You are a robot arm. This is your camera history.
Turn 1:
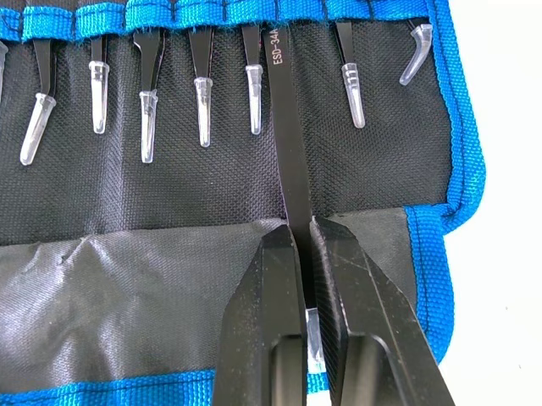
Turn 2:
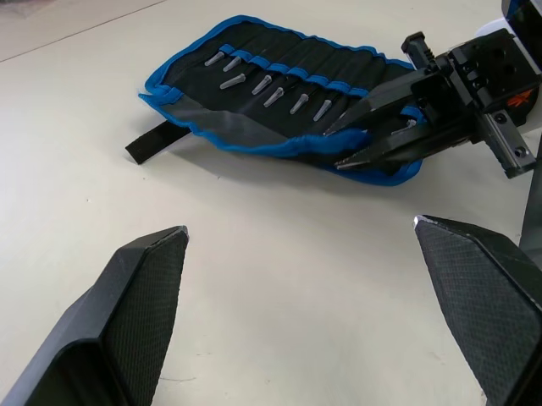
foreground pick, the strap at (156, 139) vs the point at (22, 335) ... The point at (22, 335)
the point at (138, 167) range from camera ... 23 cm
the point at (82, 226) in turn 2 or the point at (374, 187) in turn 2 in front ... The point at (82, 226) in turn 2
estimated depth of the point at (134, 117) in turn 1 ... 12 cm
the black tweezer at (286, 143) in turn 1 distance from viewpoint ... 11 cm
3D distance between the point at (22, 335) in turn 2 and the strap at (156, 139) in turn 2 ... 14 cm
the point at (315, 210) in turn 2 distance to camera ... 21 cm
